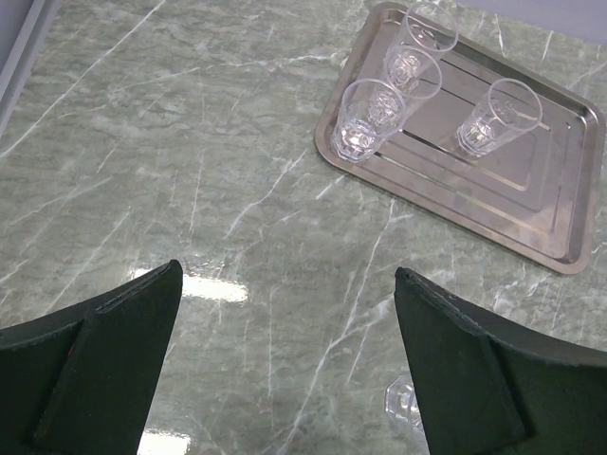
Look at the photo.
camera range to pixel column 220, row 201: 372 millimeters
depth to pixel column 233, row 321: 343 millimeters
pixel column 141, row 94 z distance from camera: 389 millimeters
